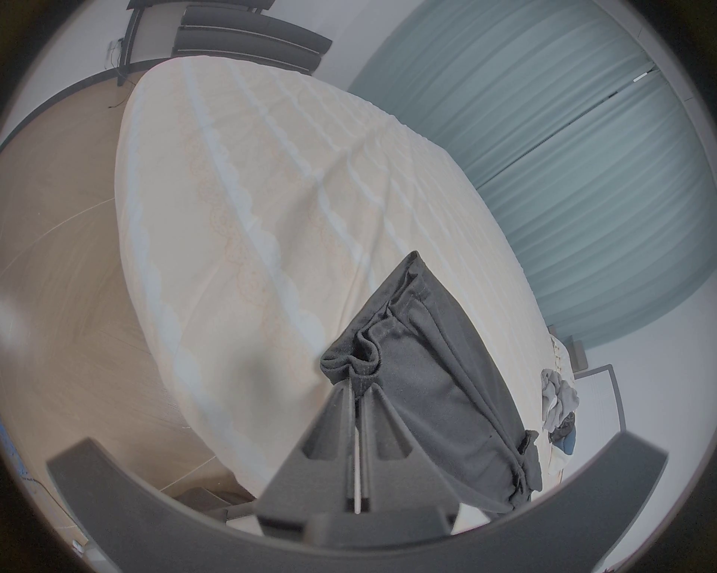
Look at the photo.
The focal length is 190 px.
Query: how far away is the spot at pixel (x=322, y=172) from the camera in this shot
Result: about 0.181m
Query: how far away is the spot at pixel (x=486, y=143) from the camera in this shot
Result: about 1.044m
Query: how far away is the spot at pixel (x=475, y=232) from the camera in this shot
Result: about 0.468m
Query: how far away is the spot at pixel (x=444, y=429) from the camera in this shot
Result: about 0.143m
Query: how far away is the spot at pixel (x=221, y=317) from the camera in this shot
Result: about 0.092m
